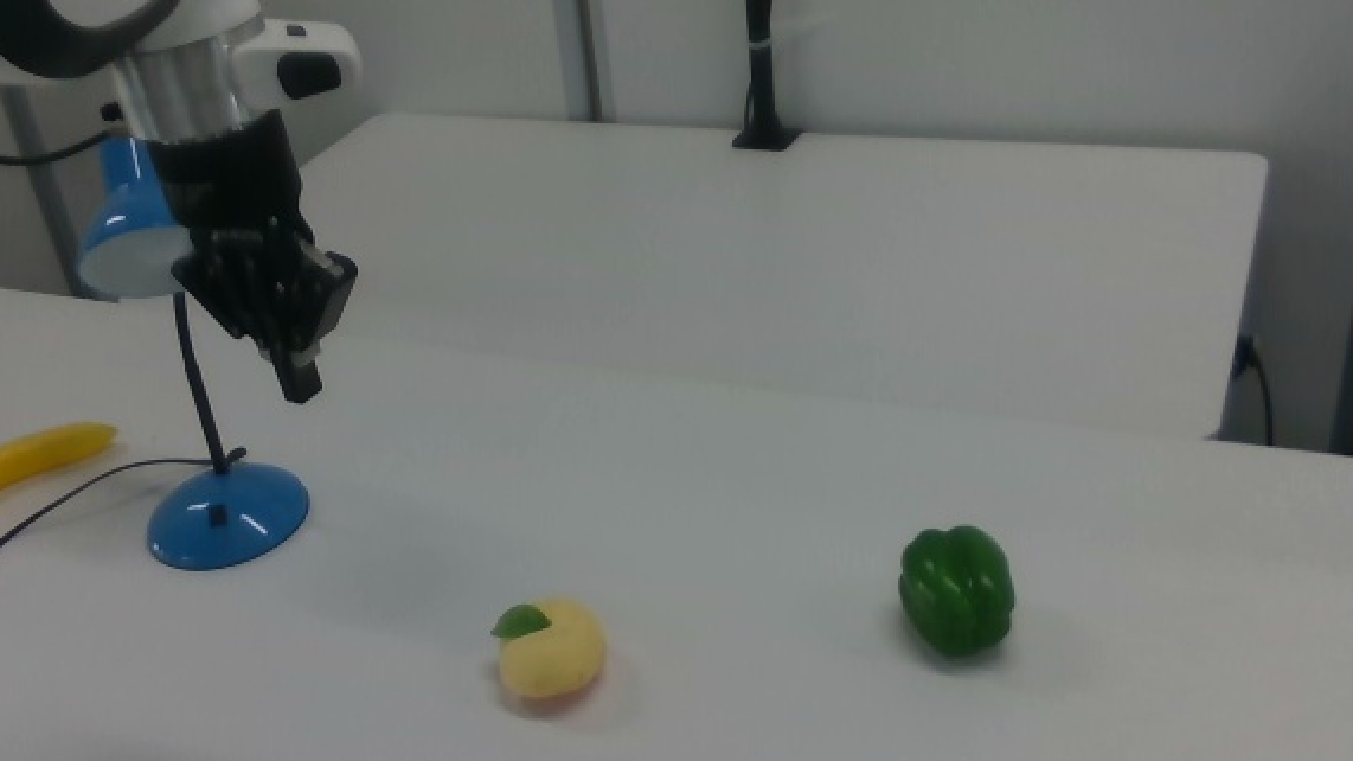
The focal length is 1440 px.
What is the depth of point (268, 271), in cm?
82.1
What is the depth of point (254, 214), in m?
0.789
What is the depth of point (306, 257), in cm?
80.9
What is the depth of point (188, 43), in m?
0.732
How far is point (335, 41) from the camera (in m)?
0.768
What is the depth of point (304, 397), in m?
0.874
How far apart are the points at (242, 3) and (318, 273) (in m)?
0.150
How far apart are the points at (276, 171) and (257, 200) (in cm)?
1.9
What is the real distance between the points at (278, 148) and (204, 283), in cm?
11.3
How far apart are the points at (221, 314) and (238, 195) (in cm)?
10.6
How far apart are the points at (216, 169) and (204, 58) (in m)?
0.061
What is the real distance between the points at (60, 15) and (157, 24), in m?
0.078
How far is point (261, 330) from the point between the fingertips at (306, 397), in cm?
5.4
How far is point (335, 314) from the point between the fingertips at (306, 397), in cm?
7.0
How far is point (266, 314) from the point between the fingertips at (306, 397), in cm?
7.0
